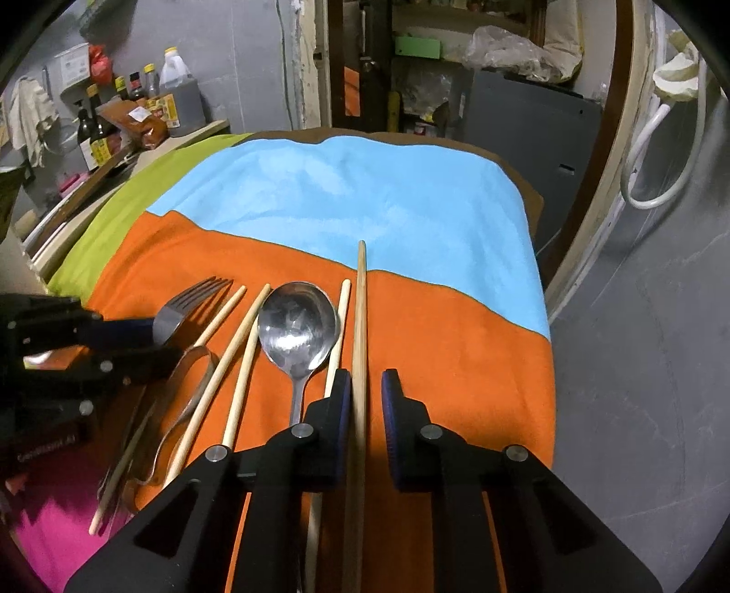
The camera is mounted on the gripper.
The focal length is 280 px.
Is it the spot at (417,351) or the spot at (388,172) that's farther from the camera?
spot at (388,172)
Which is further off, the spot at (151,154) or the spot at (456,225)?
spot at (151,154)
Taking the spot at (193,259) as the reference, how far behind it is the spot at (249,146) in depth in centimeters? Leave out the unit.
10.1
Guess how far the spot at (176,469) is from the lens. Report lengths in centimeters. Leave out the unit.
8.8
